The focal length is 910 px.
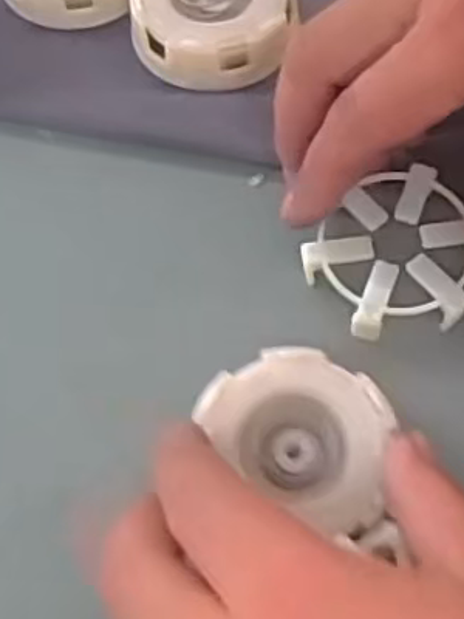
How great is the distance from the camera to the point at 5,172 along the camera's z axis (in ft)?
1.079

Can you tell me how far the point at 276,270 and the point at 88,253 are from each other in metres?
0.067

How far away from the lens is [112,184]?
1.070ft

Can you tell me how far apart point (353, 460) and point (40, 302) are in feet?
0.406

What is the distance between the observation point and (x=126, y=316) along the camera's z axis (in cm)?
31.2

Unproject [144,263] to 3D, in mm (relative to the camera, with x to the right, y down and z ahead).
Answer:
(-31, -16, 318)

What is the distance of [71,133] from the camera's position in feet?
1.086

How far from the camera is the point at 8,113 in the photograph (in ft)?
1.100

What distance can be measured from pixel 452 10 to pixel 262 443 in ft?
0.429

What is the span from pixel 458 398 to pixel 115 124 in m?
0.155

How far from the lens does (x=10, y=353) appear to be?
30.8 centimetres

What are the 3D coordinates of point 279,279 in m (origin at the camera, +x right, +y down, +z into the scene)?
(0.016, -0.010, 0.307)

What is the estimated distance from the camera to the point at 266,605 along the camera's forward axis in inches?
7.31

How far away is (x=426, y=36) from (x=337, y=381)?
0.101 meters

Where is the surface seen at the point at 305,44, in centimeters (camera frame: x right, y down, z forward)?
(2.2, -8.0, 27.0)

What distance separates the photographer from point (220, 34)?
32.5 cm

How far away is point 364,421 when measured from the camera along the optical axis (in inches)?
10.43
